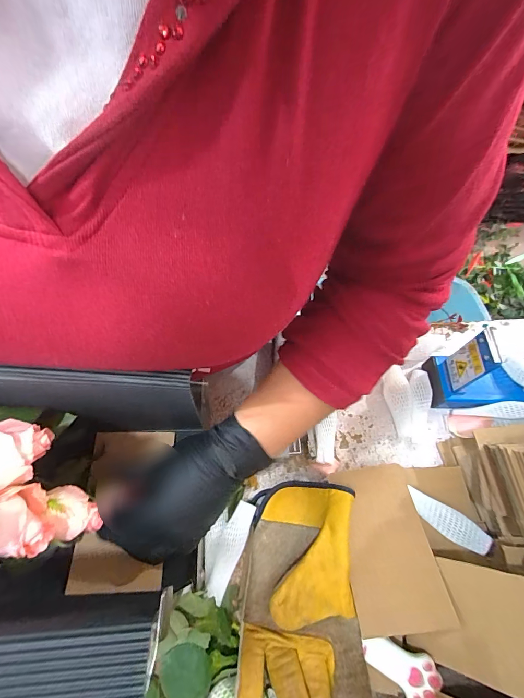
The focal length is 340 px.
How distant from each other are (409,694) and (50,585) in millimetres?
318

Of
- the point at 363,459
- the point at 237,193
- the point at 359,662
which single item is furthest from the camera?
the point at 363,459

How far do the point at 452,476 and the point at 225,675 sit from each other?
297mm

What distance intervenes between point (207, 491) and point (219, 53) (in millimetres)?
266

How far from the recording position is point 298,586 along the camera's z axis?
28.9cm

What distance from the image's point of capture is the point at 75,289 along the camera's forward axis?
5.57 inches

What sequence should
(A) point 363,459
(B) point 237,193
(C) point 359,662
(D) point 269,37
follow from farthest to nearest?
1. (A) point 363,459
2. (C) point 359,662
3. (B) point 237,193
4. (D) point 269,37

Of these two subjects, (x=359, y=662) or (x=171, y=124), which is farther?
(x=359, y=662)

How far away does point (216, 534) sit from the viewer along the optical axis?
33.9 cm

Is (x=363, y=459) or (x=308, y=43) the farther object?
(x=363, y=459)

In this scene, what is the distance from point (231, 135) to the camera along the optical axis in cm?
12.3

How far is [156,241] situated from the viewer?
139mm

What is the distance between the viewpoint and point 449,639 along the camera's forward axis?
280mm

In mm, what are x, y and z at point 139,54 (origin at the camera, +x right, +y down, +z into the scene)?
(-40, -95, 108)

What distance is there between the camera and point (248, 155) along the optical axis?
0.418 feet

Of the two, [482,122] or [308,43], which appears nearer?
[308,43]

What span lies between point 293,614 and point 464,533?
18.4 cm

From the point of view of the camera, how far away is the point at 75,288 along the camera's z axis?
0.464 ft

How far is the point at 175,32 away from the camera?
0.338ft

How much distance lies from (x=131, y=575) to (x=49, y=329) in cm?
25.8

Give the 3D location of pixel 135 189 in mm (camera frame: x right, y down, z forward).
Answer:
(-49, -62, 131)

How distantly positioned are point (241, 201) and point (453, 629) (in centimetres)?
36.1

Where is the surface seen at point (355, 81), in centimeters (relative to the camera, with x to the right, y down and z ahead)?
(3.3, -9.5, 11.9)
